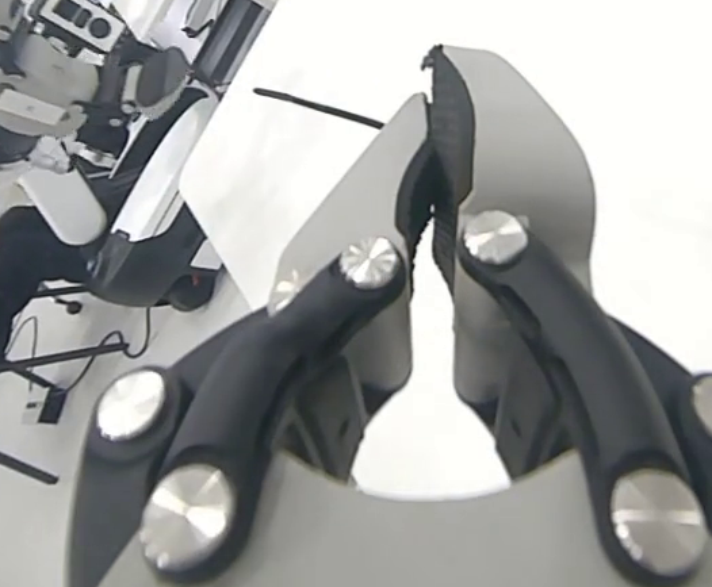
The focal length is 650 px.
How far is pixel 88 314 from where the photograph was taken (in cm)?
317.8

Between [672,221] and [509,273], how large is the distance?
219mm

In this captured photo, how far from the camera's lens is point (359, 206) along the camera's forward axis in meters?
0.098

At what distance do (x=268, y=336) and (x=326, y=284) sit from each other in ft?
0.033

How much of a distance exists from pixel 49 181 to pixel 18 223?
584 millimetres

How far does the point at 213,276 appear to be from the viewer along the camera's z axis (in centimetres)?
222.4

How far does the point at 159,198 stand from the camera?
76.71 inches

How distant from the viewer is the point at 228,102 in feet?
2.334

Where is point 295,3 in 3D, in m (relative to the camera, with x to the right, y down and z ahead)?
(-0.067, -0.322, 0.639)

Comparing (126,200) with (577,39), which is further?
(126,200)

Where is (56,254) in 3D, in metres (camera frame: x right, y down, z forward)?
(-1.035, -0.171, 2.363)

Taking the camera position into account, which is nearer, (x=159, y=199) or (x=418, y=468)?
(x=418, y=468)

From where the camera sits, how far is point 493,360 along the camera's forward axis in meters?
0.092

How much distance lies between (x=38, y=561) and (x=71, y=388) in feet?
2.137

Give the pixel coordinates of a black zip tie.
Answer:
(324,108)

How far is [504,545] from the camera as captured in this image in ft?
0.220

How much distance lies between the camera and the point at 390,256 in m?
0.087

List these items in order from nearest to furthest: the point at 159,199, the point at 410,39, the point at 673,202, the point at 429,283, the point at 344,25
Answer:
the point at 673,202, the point at 429,283, the point at 410,39, the point at 344,25, the point at 159,199
